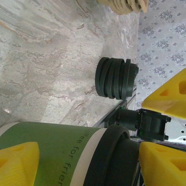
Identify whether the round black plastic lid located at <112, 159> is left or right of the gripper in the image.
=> right
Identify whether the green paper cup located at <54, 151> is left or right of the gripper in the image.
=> left
